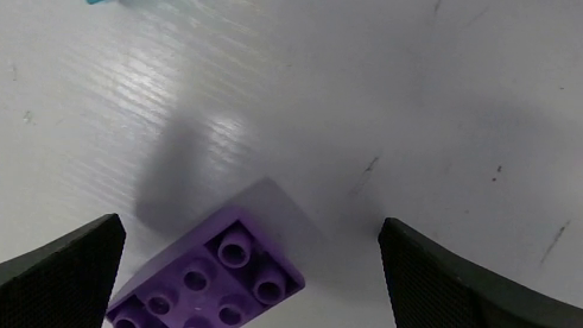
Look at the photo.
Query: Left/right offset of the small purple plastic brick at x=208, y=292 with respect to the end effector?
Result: About 1.2 centimeters left, I think.
